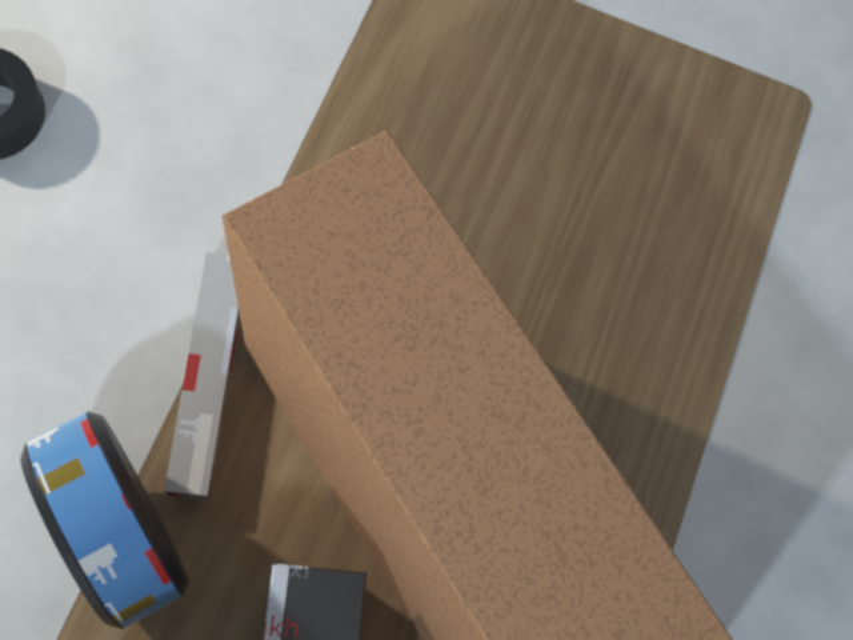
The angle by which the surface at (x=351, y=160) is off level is 0 degrees.
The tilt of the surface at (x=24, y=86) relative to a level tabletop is 0 degrees.
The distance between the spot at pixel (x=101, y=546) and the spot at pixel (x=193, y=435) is 9 centimeters.
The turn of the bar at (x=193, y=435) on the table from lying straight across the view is 84 degrees.
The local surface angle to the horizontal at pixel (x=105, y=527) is 17 degrees.
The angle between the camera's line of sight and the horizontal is 70 degrees.
